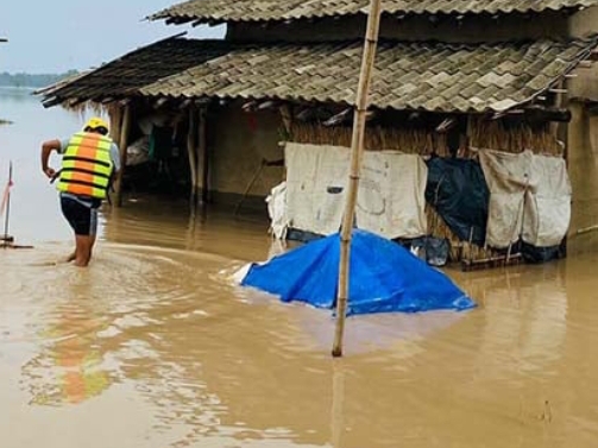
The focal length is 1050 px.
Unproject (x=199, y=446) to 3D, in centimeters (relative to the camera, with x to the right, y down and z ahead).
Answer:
(-52, 115, 540)

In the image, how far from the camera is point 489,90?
454 inches

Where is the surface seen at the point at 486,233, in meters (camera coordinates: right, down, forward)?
(2.18, 0.11, 12.35)

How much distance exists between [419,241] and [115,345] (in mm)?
5605

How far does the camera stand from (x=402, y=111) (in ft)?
39.1

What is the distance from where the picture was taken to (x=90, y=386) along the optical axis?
6287 millimetres

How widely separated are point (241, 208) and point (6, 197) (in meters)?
5.97

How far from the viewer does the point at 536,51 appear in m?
12.5

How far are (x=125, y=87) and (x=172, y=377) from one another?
33.6ft

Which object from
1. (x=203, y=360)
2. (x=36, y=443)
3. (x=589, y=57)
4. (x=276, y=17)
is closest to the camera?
(x=36, y=443)

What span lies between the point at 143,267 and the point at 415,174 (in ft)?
11.4

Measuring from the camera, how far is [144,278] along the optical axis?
1010cm

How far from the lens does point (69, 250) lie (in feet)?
37.5

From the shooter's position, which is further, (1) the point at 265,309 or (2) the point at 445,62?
(2) the point at 445,62

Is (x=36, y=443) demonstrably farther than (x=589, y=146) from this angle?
No

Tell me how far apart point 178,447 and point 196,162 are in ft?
41.2

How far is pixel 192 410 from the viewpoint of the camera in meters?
6.00

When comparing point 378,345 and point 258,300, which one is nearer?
point 378,345

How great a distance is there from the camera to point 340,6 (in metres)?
15.1

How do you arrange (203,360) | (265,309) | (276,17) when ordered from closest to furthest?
(203,360) < (265,309) < (276,17)

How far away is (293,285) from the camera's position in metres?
9.35

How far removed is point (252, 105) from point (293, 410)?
7874mm

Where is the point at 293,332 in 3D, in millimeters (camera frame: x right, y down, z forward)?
(-48, 832, 8107)
